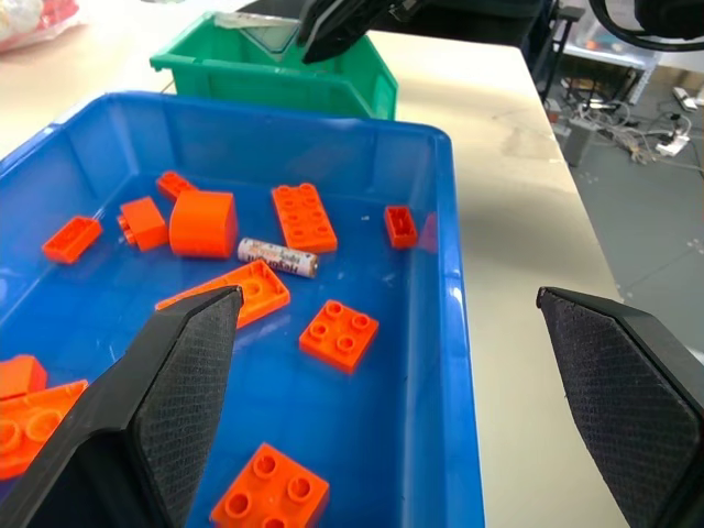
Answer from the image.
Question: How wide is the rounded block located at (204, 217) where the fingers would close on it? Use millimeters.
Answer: 35 millimeters

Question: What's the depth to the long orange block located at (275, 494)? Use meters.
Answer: 0.149 meters

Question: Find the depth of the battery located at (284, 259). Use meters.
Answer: 0.240 meters

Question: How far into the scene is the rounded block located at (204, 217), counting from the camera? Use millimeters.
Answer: 233 millimeters

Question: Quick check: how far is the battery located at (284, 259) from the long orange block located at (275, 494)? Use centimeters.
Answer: 12.4 centimeters

